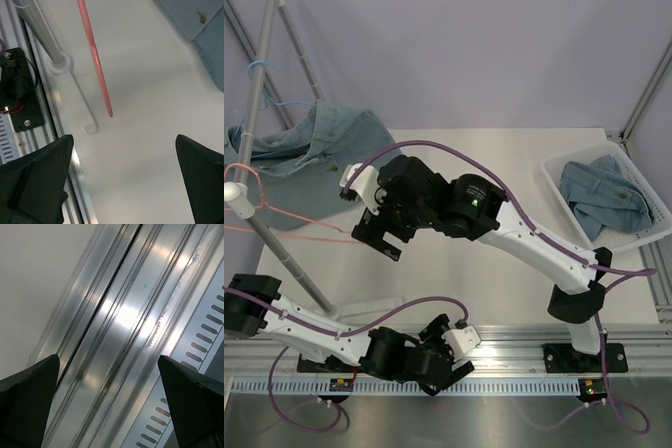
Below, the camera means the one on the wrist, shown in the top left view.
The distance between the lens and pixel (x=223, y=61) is 43 cm.
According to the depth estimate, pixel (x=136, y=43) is 49 cm from the camera.
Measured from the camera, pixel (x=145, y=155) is 47 cm away.
